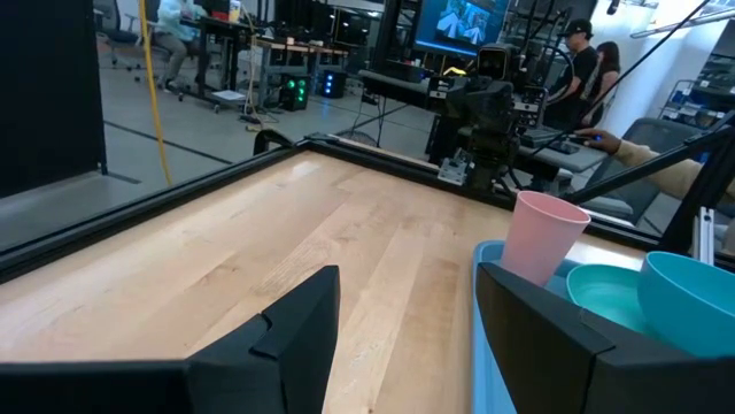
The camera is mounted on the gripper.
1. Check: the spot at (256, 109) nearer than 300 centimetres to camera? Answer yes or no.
No
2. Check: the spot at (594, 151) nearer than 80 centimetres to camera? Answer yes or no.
No
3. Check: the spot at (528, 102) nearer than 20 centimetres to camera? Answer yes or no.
No
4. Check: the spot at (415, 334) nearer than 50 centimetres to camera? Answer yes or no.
Yes
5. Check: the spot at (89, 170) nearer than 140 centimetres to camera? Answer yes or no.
No
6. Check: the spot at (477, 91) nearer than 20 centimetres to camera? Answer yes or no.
No
